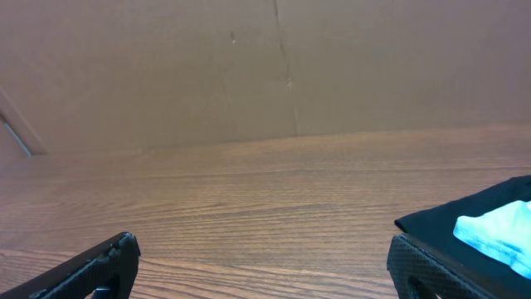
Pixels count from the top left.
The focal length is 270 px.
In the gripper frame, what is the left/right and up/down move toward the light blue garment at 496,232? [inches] 9.5 inches to the right and 4.9 inches down
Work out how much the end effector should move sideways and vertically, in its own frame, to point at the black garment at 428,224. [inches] 7.8 inches to the right and 5.8 inches down
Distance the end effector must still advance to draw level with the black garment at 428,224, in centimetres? 18.5 centimetres
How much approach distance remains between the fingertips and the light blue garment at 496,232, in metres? 0.147 metres
